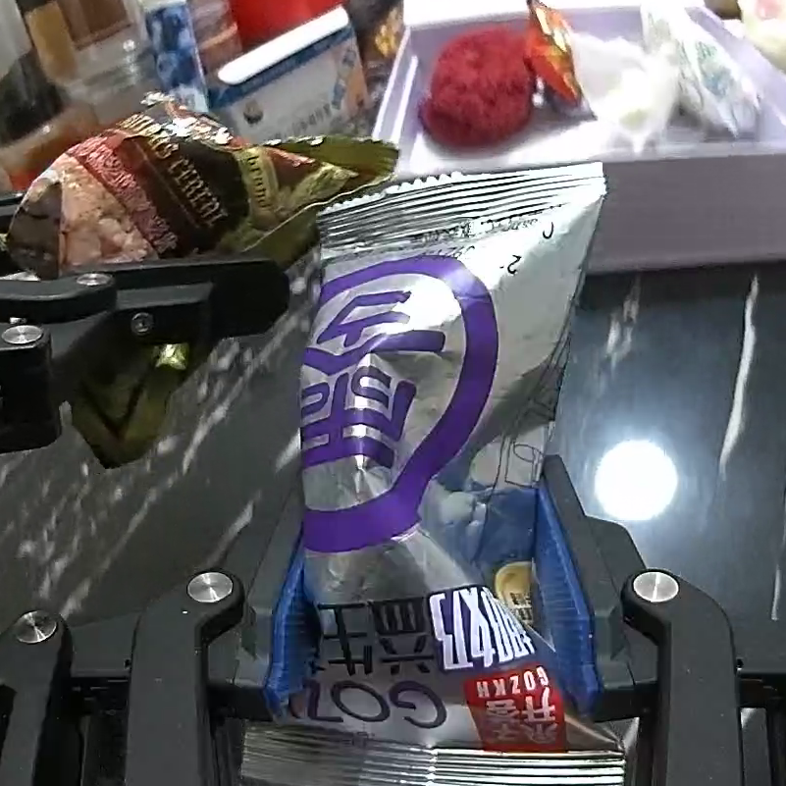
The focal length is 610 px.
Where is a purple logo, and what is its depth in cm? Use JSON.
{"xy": [355, 409], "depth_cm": 8.6}
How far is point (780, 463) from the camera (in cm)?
18.1
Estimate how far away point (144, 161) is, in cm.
12.1
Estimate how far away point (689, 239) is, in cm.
25.3
